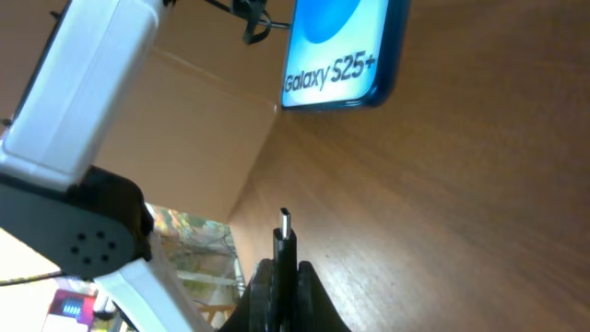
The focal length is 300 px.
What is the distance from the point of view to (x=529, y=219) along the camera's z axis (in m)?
0.262

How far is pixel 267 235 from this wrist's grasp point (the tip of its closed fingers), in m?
0.597

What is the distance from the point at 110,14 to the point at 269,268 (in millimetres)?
225

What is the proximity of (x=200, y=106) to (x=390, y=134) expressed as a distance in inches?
21.65

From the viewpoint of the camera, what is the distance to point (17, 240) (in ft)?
0.738

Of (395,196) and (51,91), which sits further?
(395,196)

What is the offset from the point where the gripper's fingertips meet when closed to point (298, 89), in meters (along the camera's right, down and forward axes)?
(0.003, -0.068, 0.037)

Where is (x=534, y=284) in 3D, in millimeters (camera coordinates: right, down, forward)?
(199, 98, 244)

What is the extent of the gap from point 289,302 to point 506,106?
1.104 feet

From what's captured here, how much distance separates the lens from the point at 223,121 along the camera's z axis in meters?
0.842

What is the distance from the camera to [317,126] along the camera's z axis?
0.644 m

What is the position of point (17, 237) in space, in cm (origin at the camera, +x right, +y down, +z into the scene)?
(-20.9, 5.5, 22.5)

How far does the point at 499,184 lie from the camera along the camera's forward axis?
0.961 ft

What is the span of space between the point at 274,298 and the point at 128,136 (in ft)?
2.767

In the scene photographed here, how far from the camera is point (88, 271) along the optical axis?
254 mm

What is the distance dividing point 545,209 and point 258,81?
70.6 cm

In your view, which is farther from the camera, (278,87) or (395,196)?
(278,87)

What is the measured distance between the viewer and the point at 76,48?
212mm

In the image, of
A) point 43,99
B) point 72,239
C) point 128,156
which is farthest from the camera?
point 128,156

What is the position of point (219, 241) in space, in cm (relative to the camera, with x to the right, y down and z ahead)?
(-64.0, 67.1, 263.7)

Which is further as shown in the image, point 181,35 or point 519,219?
point 181,35

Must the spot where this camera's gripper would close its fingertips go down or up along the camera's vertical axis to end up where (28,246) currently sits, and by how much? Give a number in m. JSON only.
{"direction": "down", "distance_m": 0.028}

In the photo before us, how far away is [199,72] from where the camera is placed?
0.781 m

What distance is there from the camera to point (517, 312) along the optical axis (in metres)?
0.248

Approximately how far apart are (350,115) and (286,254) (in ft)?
1.597

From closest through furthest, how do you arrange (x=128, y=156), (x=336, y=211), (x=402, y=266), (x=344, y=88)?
(x=344, y=88), (x=402, y=266), (x=336, y=211), (x=128, y=156)

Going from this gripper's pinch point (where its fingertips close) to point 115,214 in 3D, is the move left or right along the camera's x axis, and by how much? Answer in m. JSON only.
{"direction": "left", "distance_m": 0.152}
